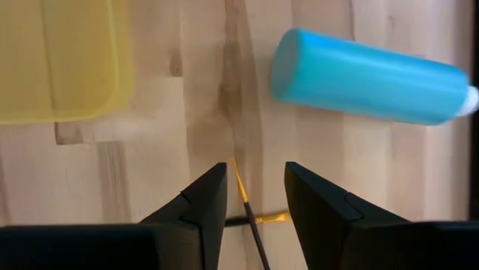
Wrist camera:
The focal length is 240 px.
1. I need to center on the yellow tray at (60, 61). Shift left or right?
left
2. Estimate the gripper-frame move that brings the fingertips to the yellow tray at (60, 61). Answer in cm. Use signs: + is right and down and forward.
(-12.8, -4.4, 7.1)
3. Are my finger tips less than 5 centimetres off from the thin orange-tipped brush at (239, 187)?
Nope.
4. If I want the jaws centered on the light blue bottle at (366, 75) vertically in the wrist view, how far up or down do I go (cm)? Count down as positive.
-3.7
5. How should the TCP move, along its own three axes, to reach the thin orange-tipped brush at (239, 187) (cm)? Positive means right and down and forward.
(-0.9, 5.1, 6.8)
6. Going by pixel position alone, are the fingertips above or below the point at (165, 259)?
Above.
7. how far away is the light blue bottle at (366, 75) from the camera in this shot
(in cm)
14.4
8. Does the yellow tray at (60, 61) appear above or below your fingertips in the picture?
Above.
